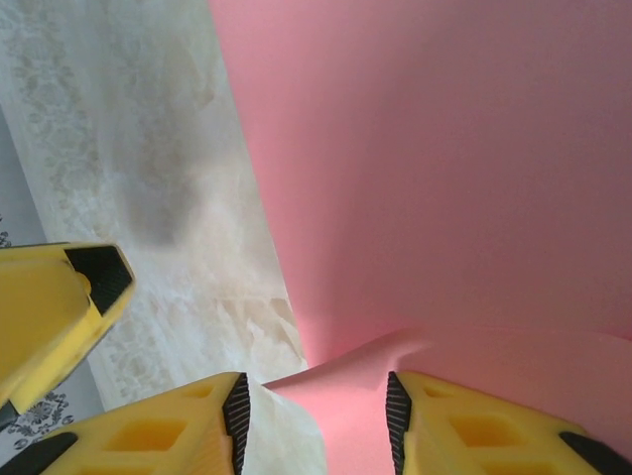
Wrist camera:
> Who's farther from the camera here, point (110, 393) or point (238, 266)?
point (110, 393)
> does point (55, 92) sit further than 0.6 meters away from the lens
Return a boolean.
false
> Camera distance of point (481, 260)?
0.070 meters
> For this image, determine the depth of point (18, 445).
0.517 meters
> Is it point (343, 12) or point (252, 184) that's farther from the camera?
point (252, 184)
